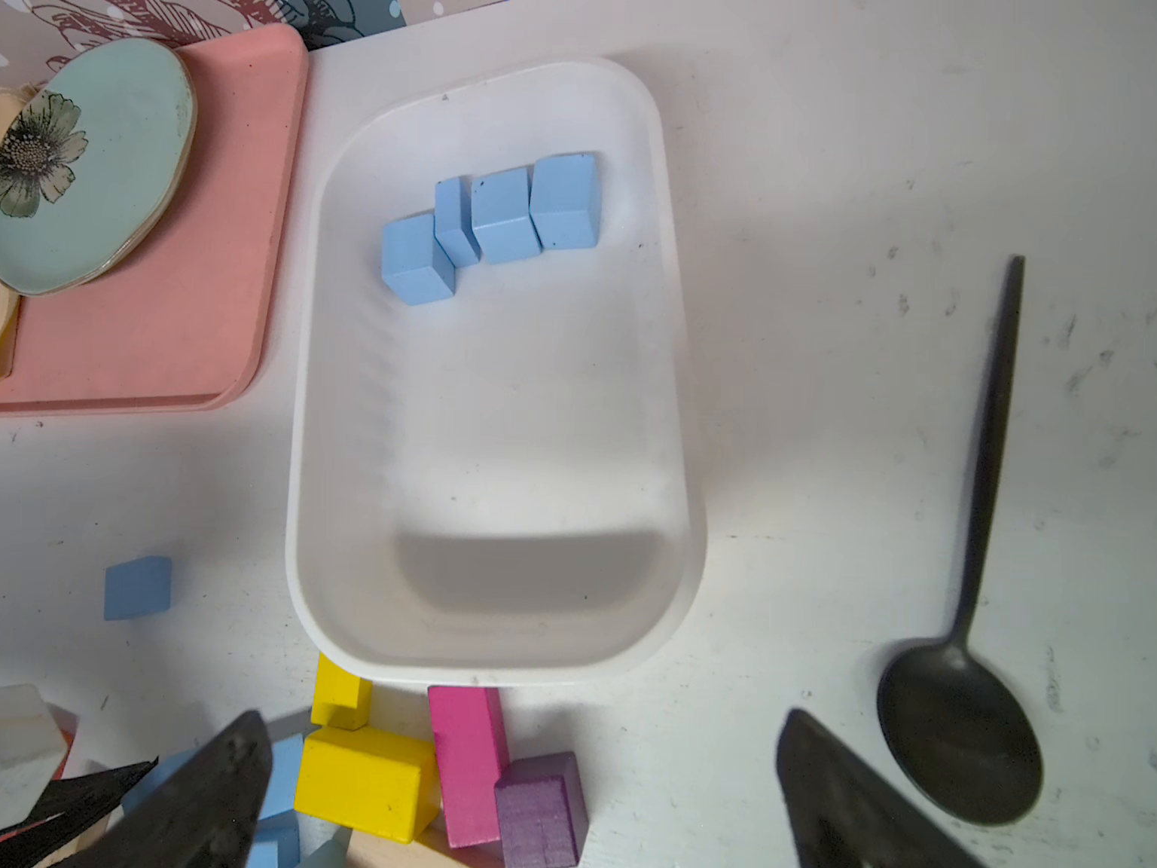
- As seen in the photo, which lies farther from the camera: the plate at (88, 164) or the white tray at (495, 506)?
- The plate.
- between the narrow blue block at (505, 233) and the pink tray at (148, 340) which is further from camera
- The pink tray.
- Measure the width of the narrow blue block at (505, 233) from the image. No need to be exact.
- About 3 cm.
